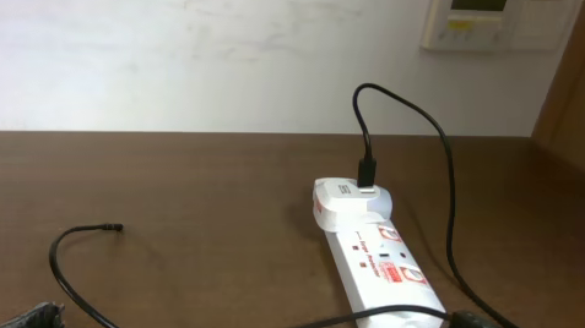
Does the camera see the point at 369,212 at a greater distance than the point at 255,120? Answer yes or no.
No.
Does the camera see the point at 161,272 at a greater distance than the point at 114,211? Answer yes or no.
No.
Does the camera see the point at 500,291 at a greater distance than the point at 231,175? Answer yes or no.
No.
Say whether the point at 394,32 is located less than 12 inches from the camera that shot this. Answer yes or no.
No.
